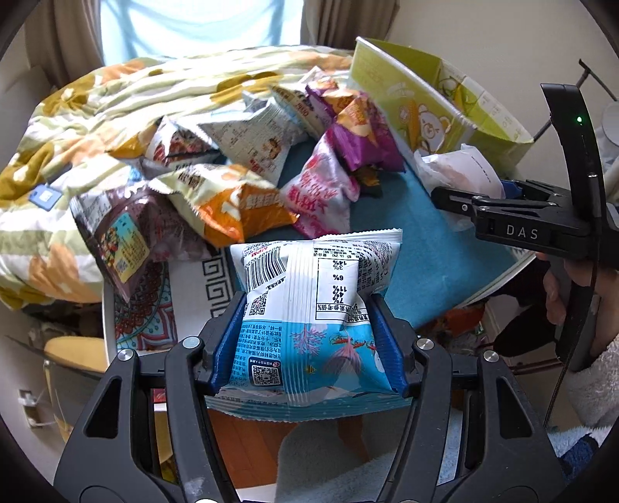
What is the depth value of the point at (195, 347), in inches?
2.7
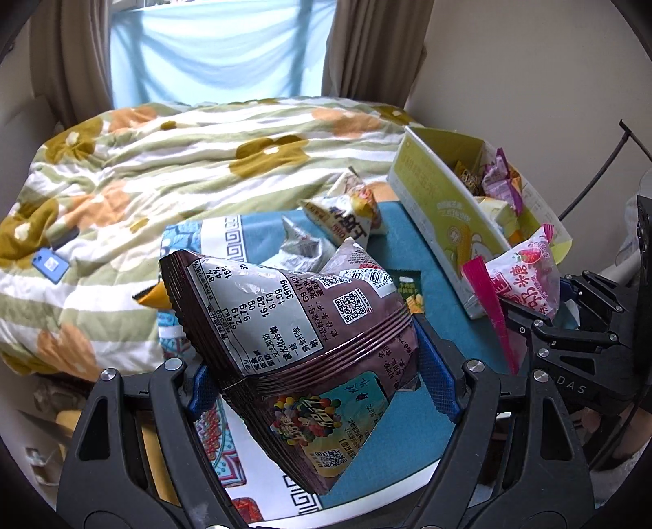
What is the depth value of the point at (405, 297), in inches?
12.1
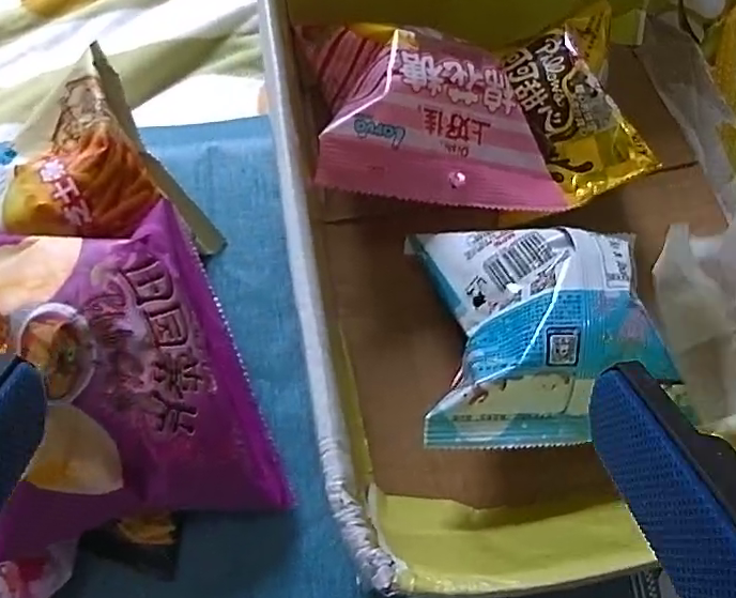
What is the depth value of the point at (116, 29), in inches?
22.4
